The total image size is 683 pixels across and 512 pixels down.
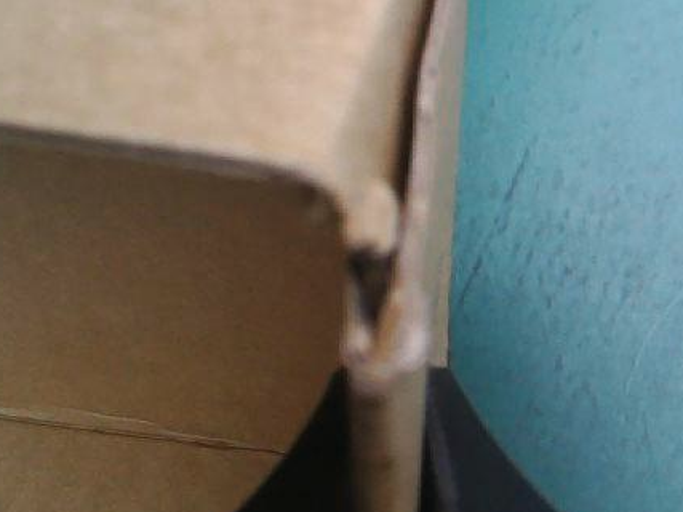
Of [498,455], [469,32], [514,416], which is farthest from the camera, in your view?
[469,32]

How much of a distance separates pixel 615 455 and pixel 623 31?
182 millimetres

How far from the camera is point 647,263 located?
12.44 inches

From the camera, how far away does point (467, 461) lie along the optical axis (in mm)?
92

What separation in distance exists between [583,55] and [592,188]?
0.207 ft

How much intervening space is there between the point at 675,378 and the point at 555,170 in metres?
0.097

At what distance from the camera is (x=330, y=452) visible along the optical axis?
9.4 centimetres

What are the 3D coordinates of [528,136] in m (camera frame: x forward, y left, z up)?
(0.342, -0.082, 0.052)

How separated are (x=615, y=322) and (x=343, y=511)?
0.842ft

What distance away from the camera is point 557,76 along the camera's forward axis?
0.346m

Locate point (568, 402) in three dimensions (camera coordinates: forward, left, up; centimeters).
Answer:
(31.2, -9.0, -5.8)

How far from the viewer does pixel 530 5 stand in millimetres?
358

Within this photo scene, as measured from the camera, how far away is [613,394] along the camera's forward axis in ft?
1.010

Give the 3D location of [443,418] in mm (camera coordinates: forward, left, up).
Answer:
(102, -13, -21)

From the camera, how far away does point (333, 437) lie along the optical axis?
0.097m

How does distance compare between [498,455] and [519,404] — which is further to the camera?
[519,404]

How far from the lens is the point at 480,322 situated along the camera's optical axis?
0.328 metres

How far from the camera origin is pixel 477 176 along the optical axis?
344mm

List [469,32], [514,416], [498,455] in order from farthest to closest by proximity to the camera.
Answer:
1. [469,32]
2. [514,416]
3. [498,455]

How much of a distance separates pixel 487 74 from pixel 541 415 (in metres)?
0.152

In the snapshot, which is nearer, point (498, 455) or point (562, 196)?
point (498, 455)
